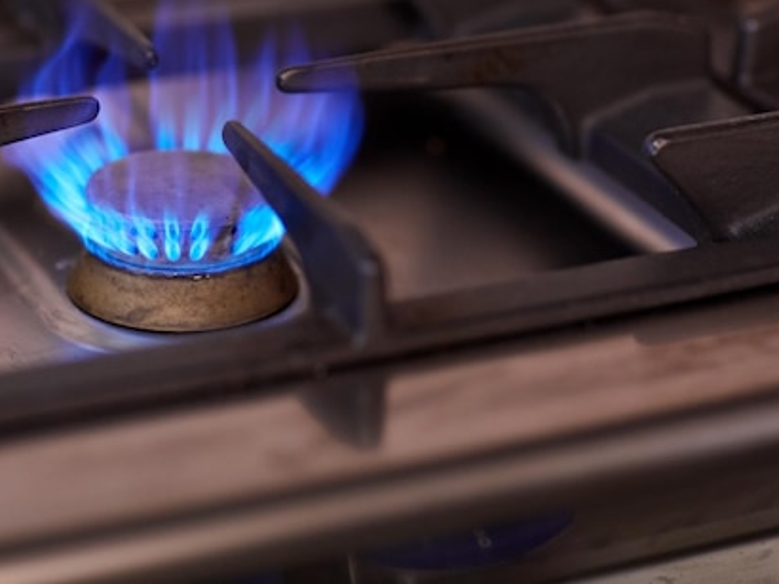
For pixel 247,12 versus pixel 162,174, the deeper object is pixel 247,12.
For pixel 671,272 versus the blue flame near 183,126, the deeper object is the blue flame near 183,126.
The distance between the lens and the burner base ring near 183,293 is 798 mm.
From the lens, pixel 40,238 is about 878 mm away.
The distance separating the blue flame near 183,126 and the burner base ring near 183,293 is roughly 125 mm.
